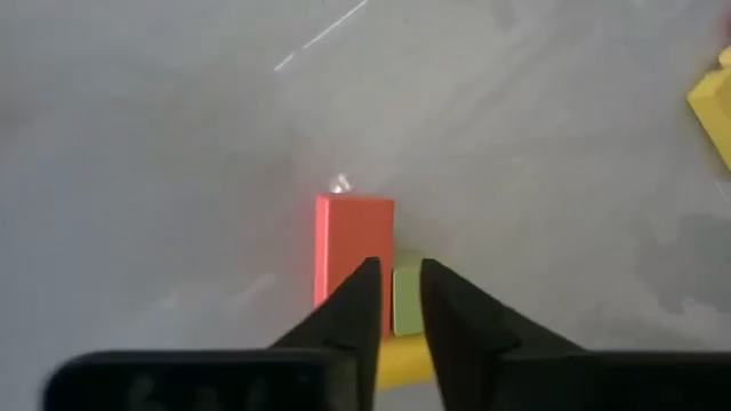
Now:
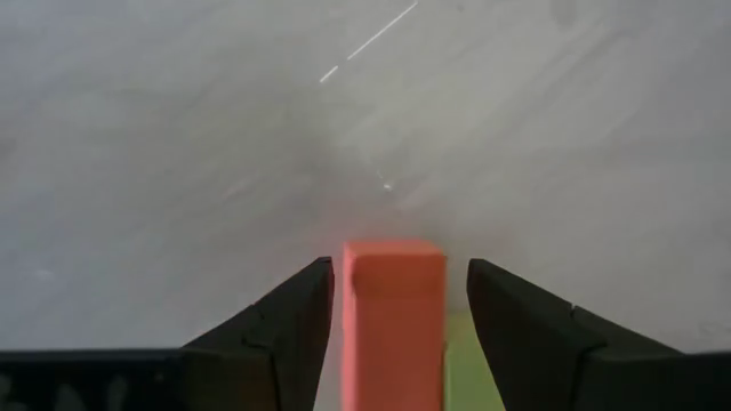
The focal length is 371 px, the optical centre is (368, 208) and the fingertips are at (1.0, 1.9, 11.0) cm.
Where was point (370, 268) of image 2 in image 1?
[337, 210]
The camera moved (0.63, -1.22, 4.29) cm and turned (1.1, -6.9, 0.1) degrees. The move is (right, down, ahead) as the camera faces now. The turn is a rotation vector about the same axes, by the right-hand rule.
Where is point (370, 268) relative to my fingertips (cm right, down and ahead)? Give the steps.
Same point in image 1: (337, 210)
Lens distortion: small
With the camera's turn undone = (337, 210) rotated by (-1.1, 6.9, -0.1) degrees = (382, 217)
Disparity in y = 217 − 268 = -51 px
Pixels from centre = 217 − 208 = 9 px
Depth = (focal length × move down − pixels from centre × move ahead) / disparity = (371 × (-1.22) − 9 × 4.29) / (-51) = (-452.62 − 38.61) / (-51) = -491.23 / (-51) = 9.6 cm
Right of the camera = (x − centre x) × depth / focal length = (370 − 368) × 9.6 / 371 = 0.1 cm
Down from the camera = (y − centre y) × depth / focal length = (268 − 208) × 9.6 / 371 = 1.6 cm
Offset = (right, down, depth) − fingertips = (0.1, 1.6, 9.6) − (1.0, 1.9, 11.0) = (-0.9, -0.3, -1.4) cm
Is that point where the fingertips would close? yes
